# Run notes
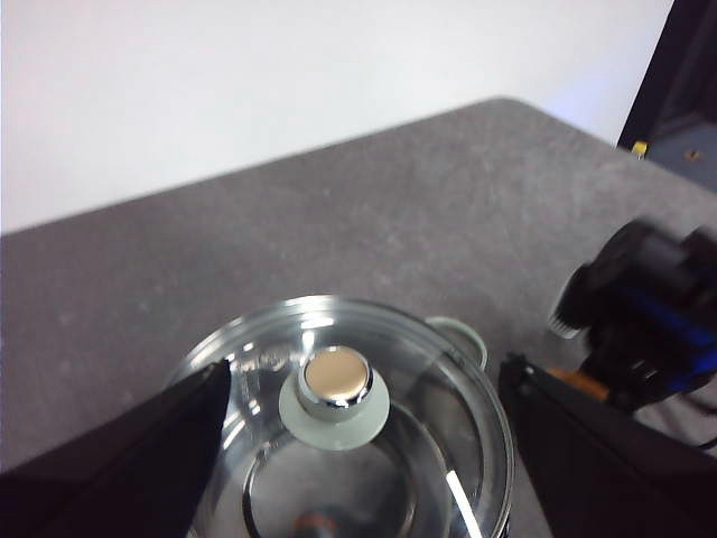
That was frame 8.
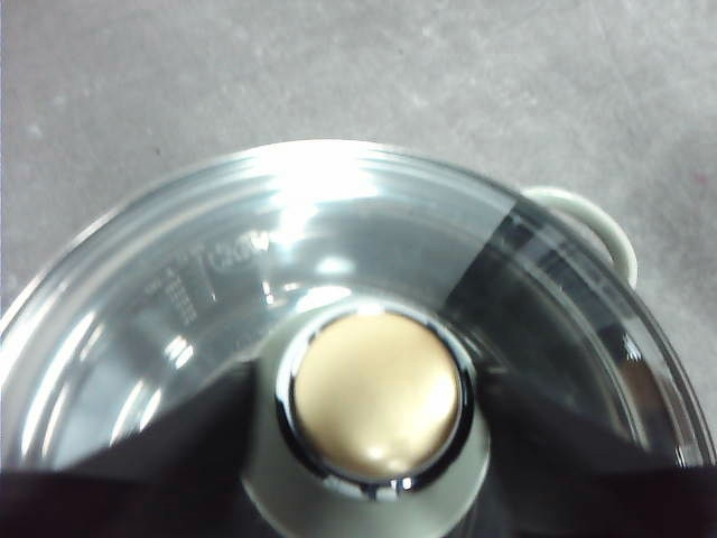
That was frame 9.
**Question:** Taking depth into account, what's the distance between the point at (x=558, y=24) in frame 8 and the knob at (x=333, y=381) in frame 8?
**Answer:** approx. 45in

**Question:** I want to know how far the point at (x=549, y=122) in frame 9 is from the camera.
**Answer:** approx. 17in

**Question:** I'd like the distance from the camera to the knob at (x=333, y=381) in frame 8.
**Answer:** approx. 12in

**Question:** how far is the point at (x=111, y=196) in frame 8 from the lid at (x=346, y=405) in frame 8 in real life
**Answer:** approx. 24in

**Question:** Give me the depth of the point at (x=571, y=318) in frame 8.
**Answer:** approx. 17in

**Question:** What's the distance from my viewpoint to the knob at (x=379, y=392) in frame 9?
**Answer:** approx. 5in

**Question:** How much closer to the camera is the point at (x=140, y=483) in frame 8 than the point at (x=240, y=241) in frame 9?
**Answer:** 5in

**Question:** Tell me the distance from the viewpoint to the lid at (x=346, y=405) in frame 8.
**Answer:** approx. 12in

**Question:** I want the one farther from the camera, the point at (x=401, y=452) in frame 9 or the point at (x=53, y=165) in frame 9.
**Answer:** the point at (x=53, y=165) in frame 9

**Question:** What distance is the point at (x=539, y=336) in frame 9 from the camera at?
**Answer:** approx. 9in

